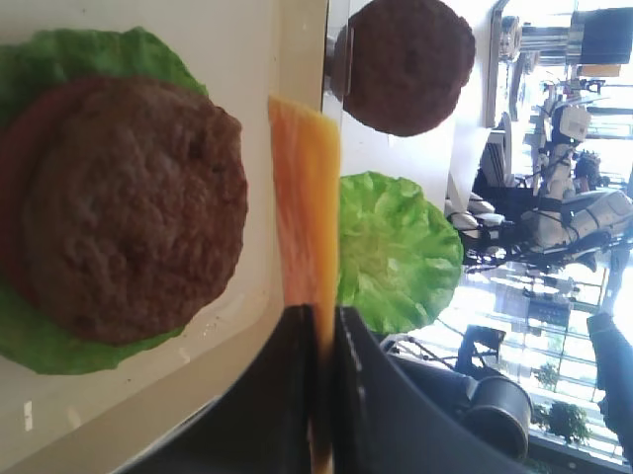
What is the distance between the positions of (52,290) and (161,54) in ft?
0.299

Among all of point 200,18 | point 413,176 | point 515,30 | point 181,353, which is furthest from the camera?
point 515,30

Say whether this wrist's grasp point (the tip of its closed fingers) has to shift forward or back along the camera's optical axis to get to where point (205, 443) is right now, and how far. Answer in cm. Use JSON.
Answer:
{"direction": "back", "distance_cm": 5.7}

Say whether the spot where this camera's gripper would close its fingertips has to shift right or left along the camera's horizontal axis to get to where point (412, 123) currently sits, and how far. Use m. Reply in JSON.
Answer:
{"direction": "right", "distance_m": 0.059}

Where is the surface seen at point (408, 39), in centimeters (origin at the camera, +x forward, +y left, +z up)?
(29.6, -5.6, 10.8)

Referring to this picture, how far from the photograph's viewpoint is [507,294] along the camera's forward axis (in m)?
3.896

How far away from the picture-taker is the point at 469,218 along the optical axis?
4.680 ft

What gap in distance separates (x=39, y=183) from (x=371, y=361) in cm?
9.7

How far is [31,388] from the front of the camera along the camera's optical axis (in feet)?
0.578

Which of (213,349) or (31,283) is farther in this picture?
(213,349)

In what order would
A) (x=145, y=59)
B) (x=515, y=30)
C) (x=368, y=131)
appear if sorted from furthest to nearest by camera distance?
(x=515, y=30), (x=368, y=131), (x=145, y=59)

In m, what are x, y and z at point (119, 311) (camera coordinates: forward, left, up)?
(0.147, 0.060, -0.029)

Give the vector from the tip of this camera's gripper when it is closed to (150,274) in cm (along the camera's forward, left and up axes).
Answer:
(3.7, 5.5, 0.9)

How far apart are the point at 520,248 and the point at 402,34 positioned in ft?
4.338

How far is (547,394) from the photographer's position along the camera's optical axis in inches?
152.47

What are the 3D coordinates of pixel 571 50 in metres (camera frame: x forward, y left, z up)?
(1.098, -0.569, 0.371)

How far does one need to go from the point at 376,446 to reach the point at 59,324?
0.110 meters

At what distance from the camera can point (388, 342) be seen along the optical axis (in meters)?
0.538

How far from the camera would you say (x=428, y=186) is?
61.9cm

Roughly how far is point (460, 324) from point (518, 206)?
2350 mm

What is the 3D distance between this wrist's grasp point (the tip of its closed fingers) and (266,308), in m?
0.190

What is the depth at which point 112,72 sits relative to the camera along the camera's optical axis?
0.520 ft

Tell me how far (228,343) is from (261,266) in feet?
0.160

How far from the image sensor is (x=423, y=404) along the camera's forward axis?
75mm

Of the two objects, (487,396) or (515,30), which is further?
(515,30)

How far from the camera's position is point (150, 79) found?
153 mm
